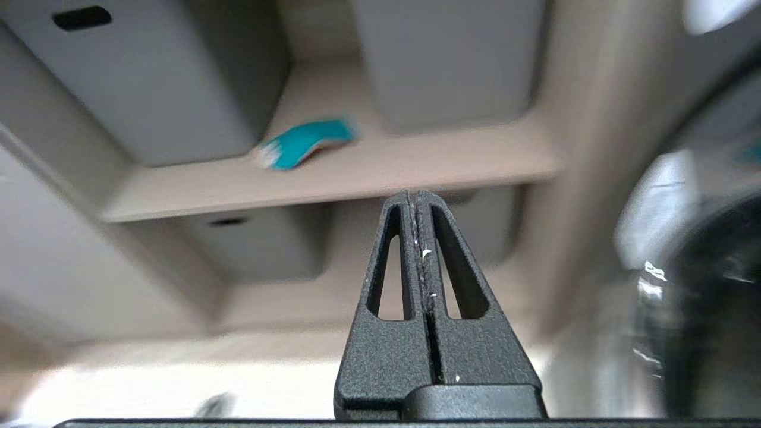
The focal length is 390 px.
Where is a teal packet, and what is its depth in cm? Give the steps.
Pixel: (306, 141)
Endpoints: (258, 164), (347, 122)
Size in pixels = √((347 - 258)² + (164 - 122)²) = 98 px
Actual size ≈ 16.8 cm
Distance from the camera = focal length × actual size / size in pixels = 390 × 16.8 / 98 = 66.9 cm
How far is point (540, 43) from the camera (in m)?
0.500
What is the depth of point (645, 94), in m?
0.364
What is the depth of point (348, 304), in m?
0.904
